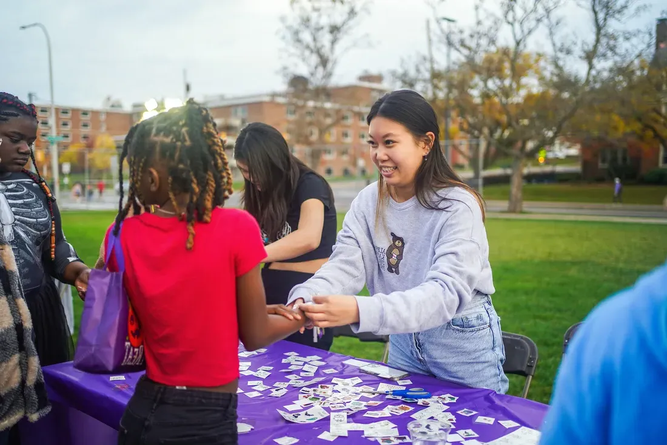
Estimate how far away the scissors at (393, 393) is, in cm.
225.6
